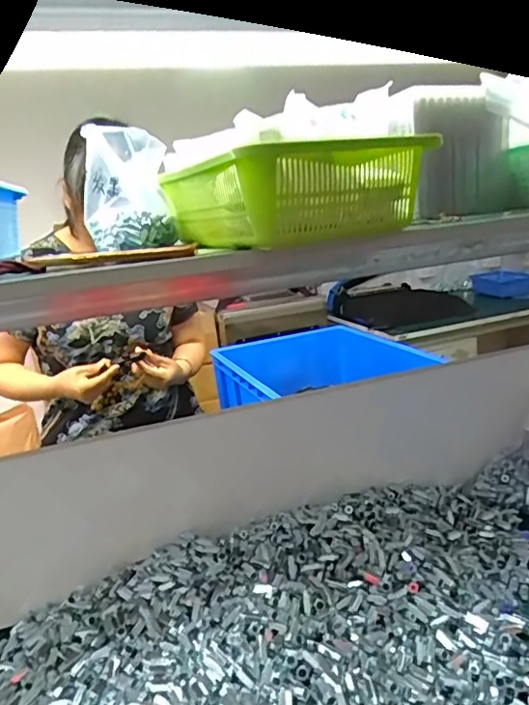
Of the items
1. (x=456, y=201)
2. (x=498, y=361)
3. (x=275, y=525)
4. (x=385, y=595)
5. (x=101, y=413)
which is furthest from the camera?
(x=101, y=413)

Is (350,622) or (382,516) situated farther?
(382,516)

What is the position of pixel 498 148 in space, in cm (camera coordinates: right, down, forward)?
(33.0, -28.8, 78.4)

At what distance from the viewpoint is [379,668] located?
21.51 inches

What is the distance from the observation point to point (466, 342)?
8.391 ft

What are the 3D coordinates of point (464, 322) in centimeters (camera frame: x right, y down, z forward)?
(86.9, -13.2, 241.4)

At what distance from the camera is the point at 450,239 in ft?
2.127

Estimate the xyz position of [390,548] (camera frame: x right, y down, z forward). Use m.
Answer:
(0.156, 0.242, 0.690)

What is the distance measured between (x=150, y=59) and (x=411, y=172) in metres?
1.242

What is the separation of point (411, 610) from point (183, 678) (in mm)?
260

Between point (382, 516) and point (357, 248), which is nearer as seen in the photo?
point (357, 248)

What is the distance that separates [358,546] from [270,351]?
82.9 cm

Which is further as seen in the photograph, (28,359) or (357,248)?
(28,359)

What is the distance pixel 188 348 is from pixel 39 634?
2.614 feet

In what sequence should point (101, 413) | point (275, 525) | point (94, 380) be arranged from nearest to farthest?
point (275, 525) → point (94, 380) → point (101, 413)

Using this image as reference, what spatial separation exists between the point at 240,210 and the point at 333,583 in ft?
1.394

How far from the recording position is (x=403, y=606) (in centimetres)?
62.2

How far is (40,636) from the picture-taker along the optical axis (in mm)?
655

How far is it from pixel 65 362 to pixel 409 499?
76.8 centimetres

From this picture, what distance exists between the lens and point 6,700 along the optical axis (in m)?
0.589

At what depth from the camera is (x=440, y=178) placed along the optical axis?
2.300ft

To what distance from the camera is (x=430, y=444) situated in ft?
3.249

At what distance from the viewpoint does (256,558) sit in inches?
26.01
